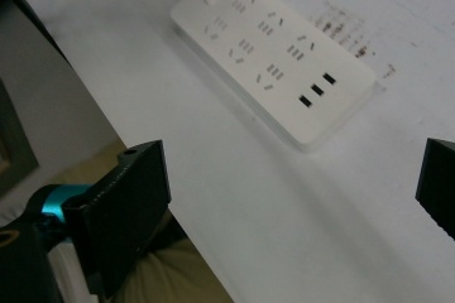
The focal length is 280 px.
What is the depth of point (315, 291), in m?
0.22
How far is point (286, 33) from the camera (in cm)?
25.3
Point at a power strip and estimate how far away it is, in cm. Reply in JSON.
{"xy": [300, 76], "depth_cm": 23.8}
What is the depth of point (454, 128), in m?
0.23
